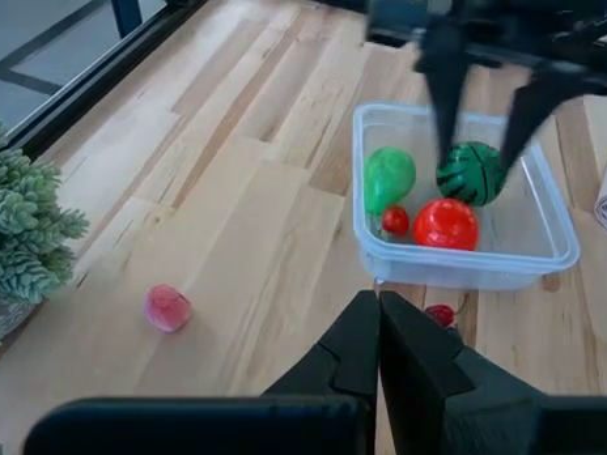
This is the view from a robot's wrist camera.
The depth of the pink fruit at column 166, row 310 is 28.9 cm.
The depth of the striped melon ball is 36.7 cm.
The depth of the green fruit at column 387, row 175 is 36.7 cm.
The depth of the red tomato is 33.8 cm.
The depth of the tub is 30.4 cm.
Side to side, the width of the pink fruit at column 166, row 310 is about 3.3 cm.
